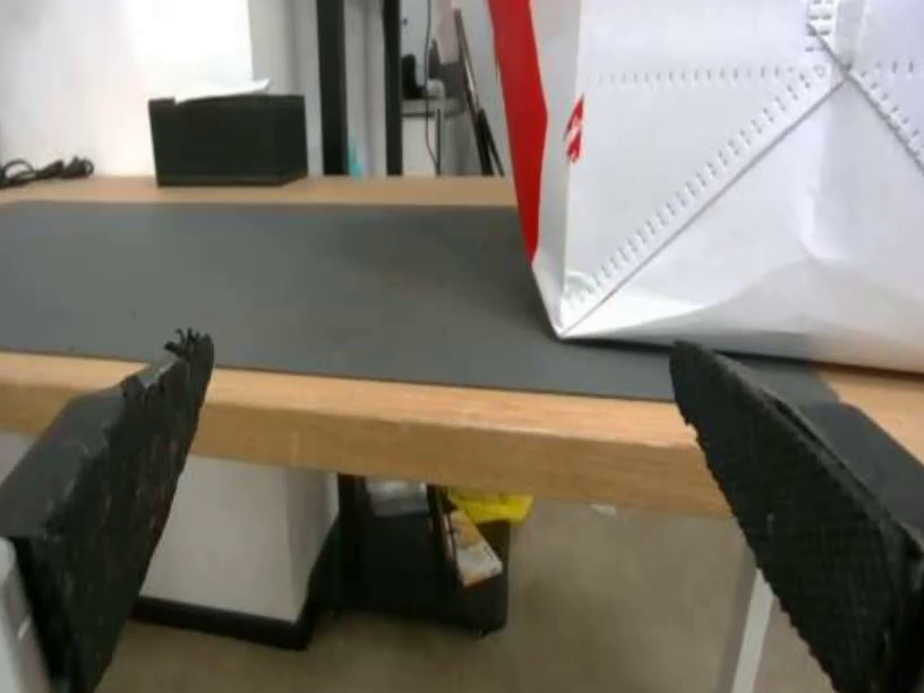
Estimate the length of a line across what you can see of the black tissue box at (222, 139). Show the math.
True span: about 22.5 cm
Edge pixels: (152, 141), (306, 138)
Span in pixels = sqrt((306 - 152)^2 + (141 - 138)^2) = 154 px
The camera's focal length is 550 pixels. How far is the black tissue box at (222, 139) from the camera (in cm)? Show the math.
Depth = focal length * true span / span in pixels = 550 * 22.5 / 154 = 80.4 cm
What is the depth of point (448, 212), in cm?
56.5
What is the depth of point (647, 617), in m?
1.220
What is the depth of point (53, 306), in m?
0.348
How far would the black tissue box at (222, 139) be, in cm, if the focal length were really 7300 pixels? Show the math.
Depth = focal length * true span / span in pixels = 7300 * 22.5 / 154 = 1066.6 cm
